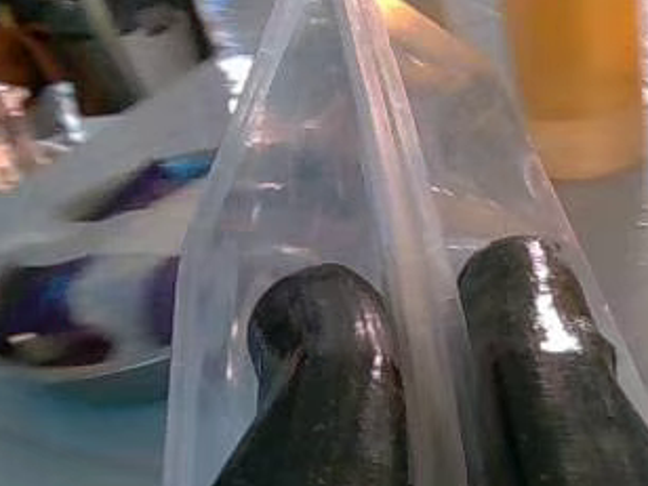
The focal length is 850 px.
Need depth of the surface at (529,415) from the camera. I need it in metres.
roughly 0.068m

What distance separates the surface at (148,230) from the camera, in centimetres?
roughly 35.0cm

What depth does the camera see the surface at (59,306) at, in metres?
roughly 0.333m

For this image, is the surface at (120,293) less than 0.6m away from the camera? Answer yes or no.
yes

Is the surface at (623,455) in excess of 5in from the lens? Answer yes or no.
no

